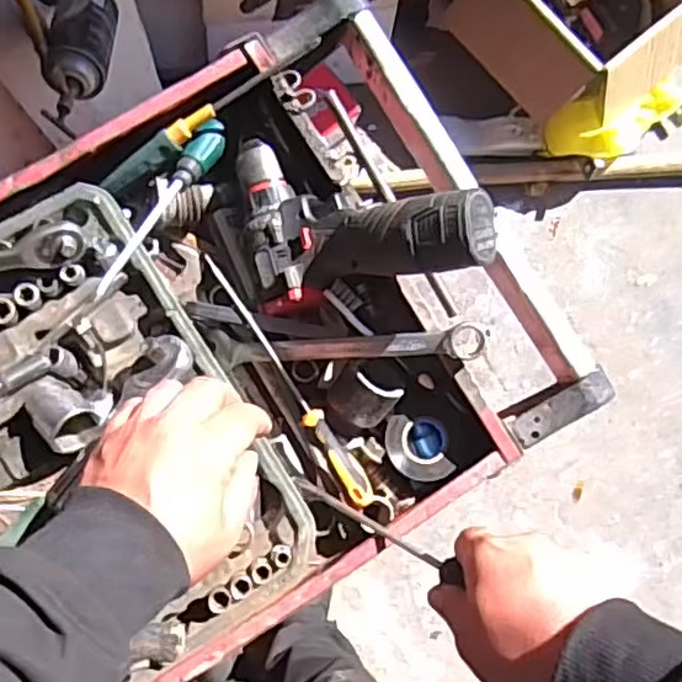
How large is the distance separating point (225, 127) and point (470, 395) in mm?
288

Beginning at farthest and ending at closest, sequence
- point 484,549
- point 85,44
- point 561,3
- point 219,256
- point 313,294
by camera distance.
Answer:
point 561,3 → point 85,44 → point 219,256 → point 313,294 → point 484,549

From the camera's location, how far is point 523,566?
1.347 ft

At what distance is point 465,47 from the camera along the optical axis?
130.4 centimetres

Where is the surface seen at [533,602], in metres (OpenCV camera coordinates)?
(0.104, 0.142, 0.389)

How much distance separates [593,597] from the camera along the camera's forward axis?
1328 mm

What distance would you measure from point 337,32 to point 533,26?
2.602ft

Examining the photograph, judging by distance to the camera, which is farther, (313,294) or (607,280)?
(607,280)

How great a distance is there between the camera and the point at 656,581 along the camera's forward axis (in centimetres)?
136.3

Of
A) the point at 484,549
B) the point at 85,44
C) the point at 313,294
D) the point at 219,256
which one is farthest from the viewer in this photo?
the point at 85,44

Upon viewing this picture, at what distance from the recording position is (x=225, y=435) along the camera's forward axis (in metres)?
0.439

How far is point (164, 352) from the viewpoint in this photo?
1.754 feet

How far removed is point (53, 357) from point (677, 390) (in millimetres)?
1222

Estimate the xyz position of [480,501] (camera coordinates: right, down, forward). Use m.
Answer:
(0.265, 0.305, 1.362)

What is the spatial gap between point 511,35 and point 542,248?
39.4 cm

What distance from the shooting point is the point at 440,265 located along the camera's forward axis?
0.474 metres

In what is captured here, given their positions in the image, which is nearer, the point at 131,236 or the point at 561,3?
the point at 131,236

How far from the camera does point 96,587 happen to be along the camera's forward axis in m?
0.363

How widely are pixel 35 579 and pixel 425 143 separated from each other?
40.0 centimetres

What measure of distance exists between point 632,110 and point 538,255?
0.997 feet

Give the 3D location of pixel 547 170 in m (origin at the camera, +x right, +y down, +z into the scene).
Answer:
(0.395, -0.327, 1.384)

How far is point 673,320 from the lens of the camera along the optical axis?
1.412 m
